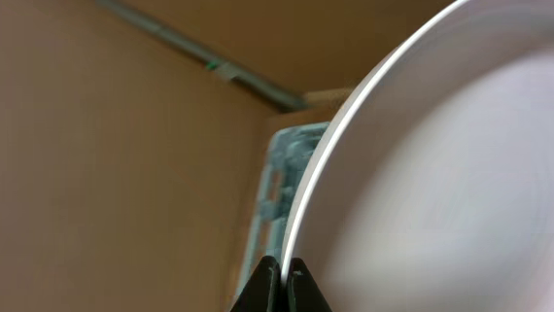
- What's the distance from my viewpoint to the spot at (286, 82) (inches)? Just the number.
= 28.8
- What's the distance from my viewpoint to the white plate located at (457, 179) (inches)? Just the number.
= 4.9
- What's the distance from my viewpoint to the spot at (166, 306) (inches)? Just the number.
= 24.6
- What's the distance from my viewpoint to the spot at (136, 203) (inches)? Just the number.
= 23.6
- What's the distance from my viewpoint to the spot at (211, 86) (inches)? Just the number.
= 28.8
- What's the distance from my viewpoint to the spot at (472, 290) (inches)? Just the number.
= 5.3
